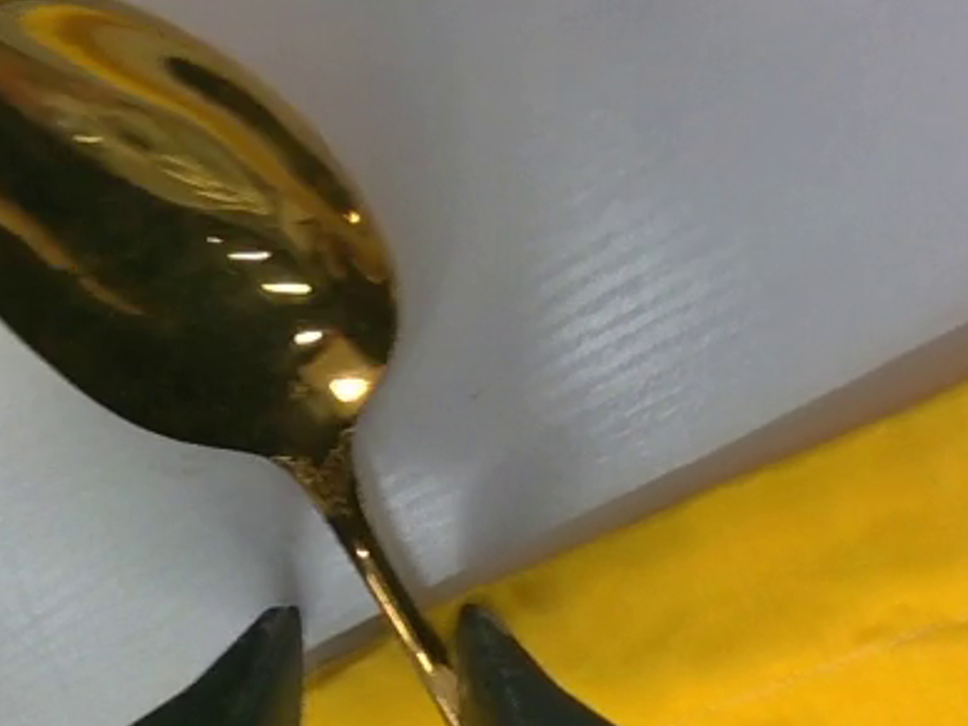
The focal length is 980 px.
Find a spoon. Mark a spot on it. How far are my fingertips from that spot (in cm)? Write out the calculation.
Where the fingertips would meet: pixel (375, 631), depth ≈ 14.9 cm
Spoon: pixel (138, 205), depth ≈ 10.2 cm
Forward = object depth − fingertip depth = 10.2 − 14.9 = -4.7 cm
Right of the fingertips ≈ -2.5 cm
Down from the fingertips ≈ -5.1 cm
Distance = √(forward² + right² + down²) = √((-4.7)² + (-2.5)² + (-5.1)²) = 7.4 cm
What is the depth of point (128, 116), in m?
0.098
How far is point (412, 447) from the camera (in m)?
0.135
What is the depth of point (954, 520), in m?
0.139
